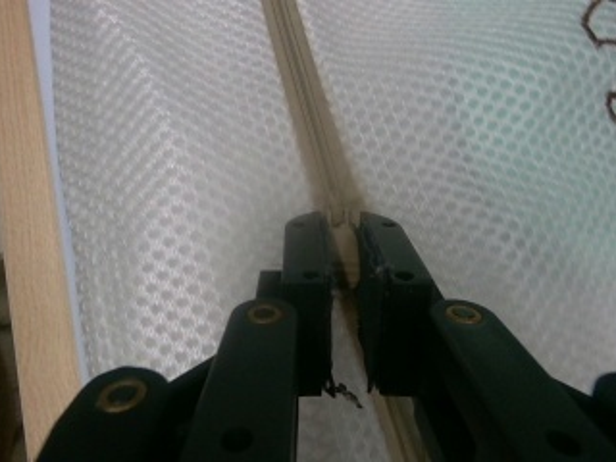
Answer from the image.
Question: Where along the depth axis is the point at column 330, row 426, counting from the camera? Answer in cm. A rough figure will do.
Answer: 9 centimeters

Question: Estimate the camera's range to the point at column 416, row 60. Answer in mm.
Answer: 142 millimeters

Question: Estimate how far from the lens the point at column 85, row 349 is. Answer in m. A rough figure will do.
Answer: 0.12 meters

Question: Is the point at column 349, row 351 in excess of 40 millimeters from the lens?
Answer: yep

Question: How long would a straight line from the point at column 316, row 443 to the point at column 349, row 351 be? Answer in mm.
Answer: 21 millimeters

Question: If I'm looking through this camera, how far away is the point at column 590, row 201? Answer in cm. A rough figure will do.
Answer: 13 centimeters

